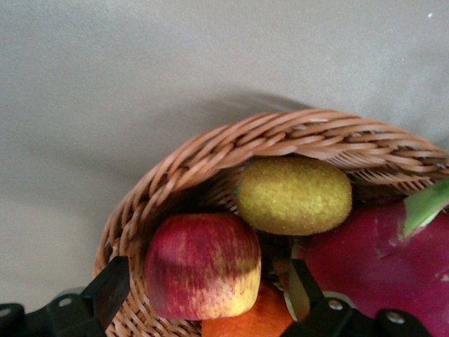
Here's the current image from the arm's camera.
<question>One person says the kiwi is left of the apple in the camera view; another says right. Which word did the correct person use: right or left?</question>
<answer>right</answer>
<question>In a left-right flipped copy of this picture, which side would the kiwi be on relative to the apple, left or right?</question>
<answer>left</answer>
